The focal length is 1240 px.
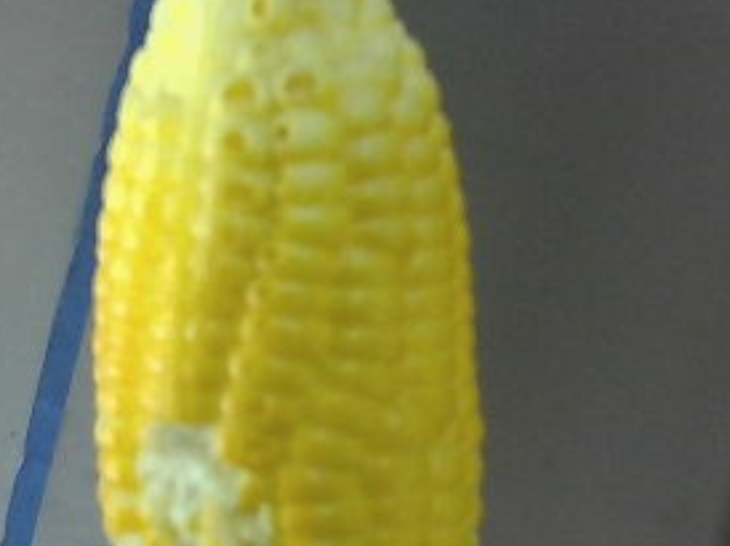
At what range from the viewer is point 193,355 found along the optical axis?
0.140 m

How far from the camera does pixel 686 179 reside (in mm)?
444

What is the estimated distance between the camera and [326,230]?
13.7 cm

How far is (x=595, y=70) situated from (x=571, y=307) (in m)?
0.082

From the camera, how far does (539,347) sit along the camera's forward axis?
44.6cm

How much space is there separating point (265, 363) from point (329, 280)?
0.012m

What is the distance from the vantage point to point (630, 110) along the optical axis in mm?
440

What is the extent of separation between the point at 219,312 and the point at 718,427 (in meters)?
0.348

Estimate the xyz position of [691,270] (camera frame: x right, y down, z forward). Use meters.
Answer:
(0.112, -0.001, 0.448)

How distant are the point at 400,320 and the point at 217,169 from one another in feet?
0.088

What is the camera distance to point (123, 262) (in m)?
0.148

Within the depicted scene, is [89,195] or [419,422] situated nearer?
[419,422]

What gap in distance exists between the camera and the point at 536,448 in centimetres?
44.9

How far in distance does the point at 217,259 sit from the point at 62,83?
0.995 ft

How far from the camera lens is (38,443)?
1.417 ft

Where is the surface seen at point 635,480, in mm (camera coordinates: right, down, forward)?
(95, 74, 454)

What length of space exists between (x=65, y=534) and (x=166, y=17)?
1.075 ft

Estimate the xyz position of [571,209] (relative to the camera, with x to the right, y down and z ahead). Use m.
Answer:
(0.071, -0.022, 0.441)

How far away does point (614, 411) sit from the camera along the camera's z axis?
0.450m

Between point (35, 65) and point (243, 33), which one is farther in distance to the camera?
point (35, 65)
